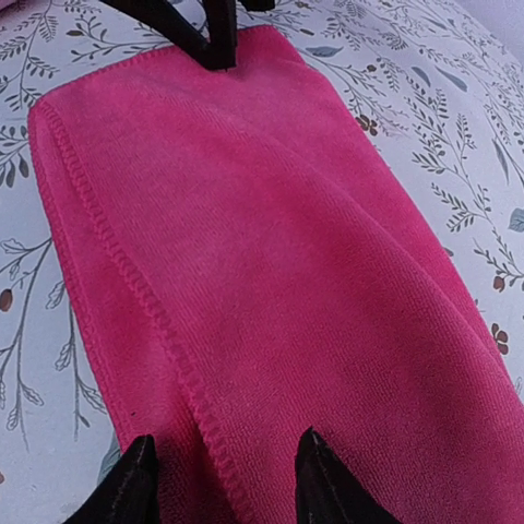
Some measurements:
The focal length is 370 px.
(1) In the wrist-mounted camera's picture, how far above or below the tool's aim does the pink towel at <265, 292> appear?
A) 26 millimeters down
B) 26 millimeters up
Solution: B
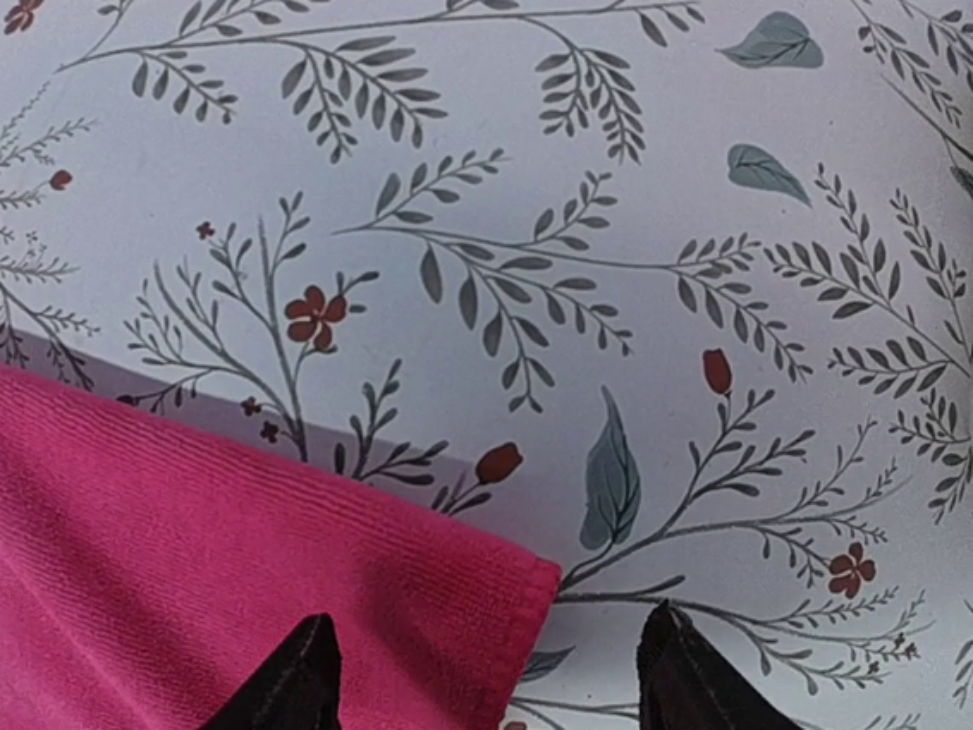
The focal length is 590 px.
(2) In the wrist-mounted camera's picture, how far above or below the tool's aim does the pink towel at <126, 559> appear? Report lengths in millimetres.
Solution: 2 millimeters up.
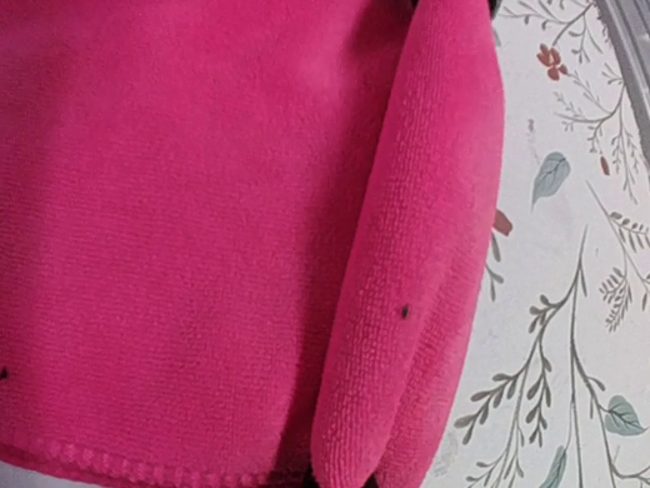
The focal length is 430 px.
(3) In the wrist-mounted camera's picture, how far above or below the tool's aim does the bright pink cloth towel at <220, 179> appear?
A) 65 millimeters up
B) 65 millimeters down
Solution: A
